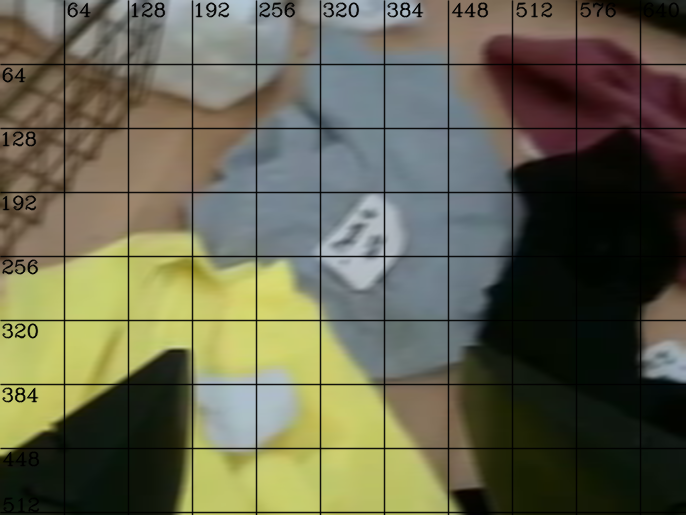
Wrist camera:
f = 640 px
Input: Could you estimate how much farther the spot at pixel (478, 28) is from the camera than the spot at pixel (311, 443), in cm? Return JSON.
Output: {"answer_cm": 22.4}
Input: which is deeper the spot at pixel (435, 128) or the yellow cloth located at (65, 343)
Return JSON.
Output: {"answer": "spot at pixel (435, 128)"}
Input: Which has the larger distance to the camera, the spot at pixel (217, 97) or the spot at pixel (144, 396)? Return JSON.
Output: {"answer": "spot at pixel (217, 97)"}
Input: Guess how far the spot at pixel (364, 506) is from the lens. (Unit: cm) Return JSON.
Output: {"answer_cm": 24.7}
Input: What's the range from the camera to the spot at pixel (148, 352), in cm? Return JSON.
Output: {"answer_cm": 25.3}
